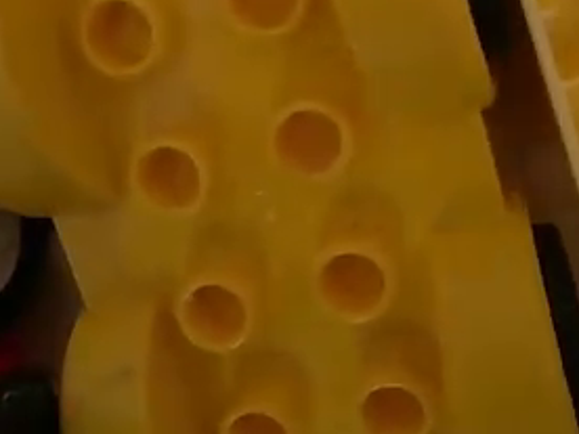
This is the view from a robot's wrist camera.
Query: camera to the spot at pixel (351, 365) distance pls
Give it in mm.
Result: It's about 90 mm away.
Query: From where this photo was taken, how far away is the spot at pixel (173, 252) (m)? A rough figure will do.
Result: Its depth is about 0.09 m.
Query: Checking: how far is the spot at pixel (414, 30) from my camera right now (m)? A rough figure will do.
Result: The camera is 0.07 m from the spot at pixel (414, 30).
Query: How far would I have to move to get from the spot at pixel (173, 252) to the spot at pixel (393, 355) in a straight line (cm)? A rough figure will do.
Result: 3 cm or so.
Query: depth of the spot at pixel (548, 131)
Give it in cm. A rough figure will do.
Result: It's 10 cm away.
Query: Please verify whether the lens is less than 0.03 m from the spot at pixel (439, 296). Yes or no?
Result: no
